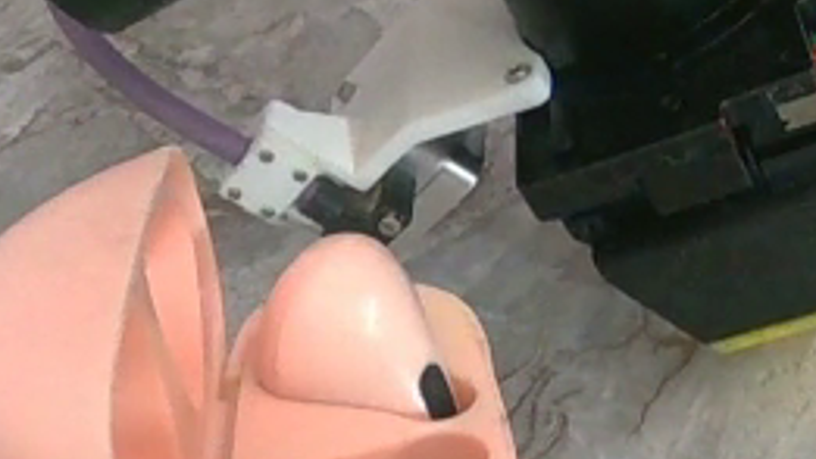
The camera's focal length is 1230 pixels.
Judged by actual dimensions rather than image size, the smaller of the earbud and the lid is the earbud.
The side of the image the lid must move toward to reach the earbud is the right.
